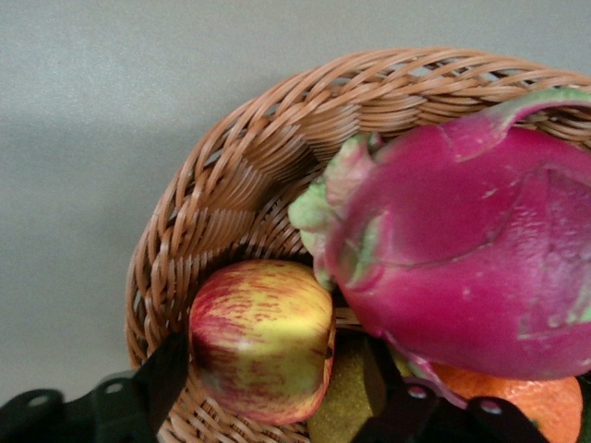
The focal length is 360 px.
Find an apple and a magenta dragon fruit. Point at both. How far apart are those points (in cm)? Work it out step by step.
Apple: at (261, 322), depth ≈ 12.6 cm
Magenta dragon fruit: at (448, 230), depth ≈ 10.4 cm
Offset in the image plane ≈ 6.6 cm
Depth offset = 12.6 - 10.4 = 2.2 cm
Straight-line distance = sqrt(offset in the image plane^2 + depth offset^2) = sqrt(6.6^2 + 2.2^2) = 7.0 cm
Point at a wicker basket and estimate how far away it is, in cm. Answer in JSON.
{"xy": [220, 214], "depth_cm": 15.1}
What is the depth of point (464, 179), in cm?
10.8
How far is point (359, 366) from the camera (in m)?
0.17
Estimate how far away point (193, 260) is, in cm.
15.4
